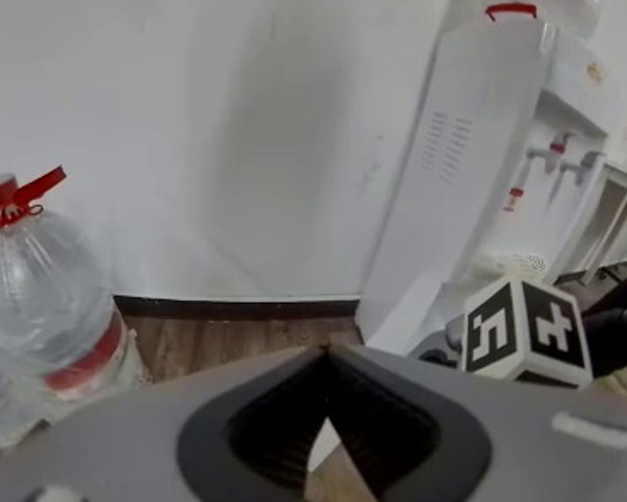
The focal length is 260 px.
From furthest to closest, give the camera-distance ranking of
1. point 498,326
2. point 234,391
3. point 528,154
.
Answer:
point 528,154 > point 498,326 > point 234,391

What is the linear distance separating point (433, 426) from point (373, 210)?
60.8 centimetres

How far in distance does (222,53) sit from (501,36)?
47.3cm

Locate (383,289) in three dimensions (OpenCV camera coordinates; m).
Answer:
(0.183, 0.103, 0.663)

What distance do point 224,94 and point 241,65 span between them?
6.4 cm

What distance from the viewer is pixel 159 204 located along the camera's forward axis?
0.52 m

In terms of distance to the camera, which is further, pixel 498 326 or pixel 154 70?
pixel 154 70

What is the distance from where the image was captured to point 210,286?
671mm

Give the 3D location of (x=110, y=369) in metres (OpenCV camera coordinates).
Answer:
(-0.372, 0.228, 0.388)

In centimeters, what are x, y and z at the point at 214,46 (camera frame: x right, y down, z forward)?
(-18.2, -36.5, 36.3)

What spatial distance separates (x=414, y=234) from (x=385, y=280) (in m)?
0.17

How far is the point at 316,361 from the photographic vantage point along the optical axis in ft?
0.34

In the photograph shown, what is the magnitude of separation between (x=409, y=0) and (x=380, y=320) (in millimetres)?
752

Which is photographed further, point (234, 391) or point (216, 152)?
point (216, 152)

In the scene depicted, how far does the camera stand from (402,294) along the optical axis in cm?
57.3

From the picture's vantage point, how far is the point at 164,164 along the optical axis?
472 mm

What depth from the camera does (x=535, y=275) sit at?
41.6cm

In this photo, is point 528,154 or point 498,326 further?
point 528,154

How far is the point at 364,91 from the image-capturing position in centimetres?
46.1

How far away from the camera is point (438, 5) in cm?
36.7

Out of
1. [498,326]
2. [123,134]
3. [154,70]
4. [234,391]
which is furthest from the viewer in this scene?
[123,134]

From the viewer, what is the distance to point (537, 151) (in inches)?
12.41

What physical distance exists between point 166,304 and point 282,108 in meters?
0.60
